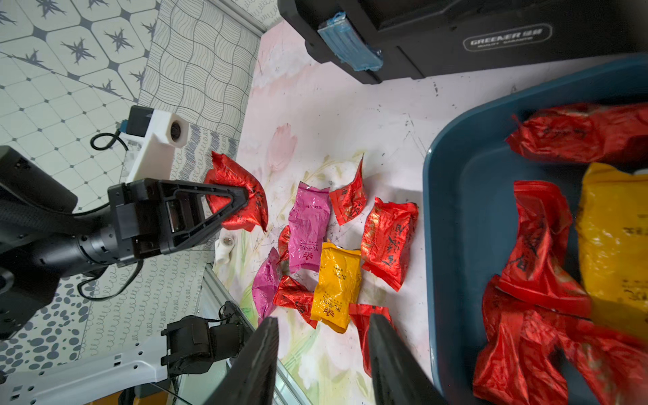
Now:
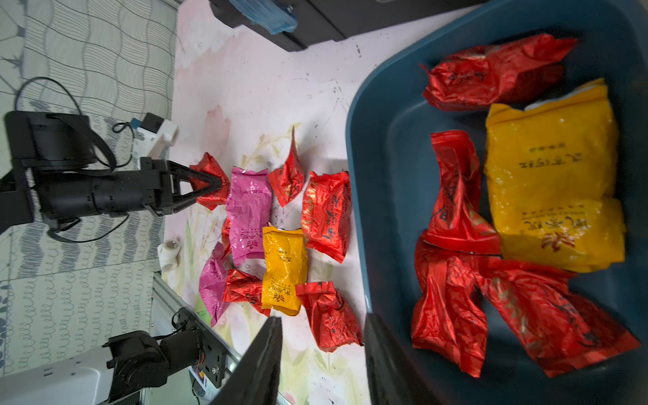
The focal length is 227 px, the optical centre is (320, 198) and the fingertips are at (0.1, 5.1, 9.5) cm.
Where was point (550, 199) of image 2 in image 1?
out of view
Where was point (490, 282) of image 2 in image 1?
[578, 347]
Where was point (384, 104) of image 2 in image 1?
[464, 145]
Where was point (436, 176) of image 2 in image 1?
[514, 222]
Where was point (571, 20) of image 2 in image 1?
out of view
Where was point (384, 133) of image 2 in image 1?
[458, 172]
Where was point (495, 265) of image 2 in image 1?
[586, 330]
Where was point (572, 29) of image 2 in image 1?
out of view
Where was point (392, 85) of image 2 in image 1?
[475, 129]
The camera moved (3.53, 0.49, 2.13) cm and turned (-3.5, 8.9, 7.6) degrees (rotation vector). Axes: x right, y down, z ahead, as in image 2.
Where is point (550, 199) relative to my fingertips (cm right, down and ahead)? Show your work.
Same point in image 1: out of view, so can't triangulate
Depth ~ 14.3 cm
Right of the camera = (x - centre x) * depth / focal length = (550 - 320) * 14.3 / 227 = 14.5 cm
Down from the camera = (y - centre y) * depth / focal length = (199 - 198) * 14.3 / 227 = 0.1 cm
Offset = (right, down, depth) - fingertips = (14.5, 0.1, 14.3) - (0.1, 5.1, 9.5) = (14.4, -5.0, 4.8) cm
Between the fingers? no
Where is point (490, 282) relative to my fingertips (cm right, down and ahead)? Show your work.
Same point in image 1: (578, 347)
Lens distortion: small
Without the rotation = (578, 347) rotated by (3.5, -8.9, -7.6) degrees = (516, 282)
Shift in x = 516 - 490 = 26 px
Pixels from centre = 516 - 320 = 196 px
Depth = (focal length * move right - pixels from centre * move ahead) / shift = (227 * 3.53 - 196 * 2.13) / 26 = (801.31 - 417.48) / 26 = 383.83 / 26 = 14.8 cm
Right of the camera ~ 11.1 cm
Down from the camera ~ 5.2 cm
Offset = (right, down, depth) - fingertips = (11.1, 5.2, 14.8) - (0.1, 5.1, 9.5) = (11.0, 0.1, 5.3) cm
Between the fingers? no
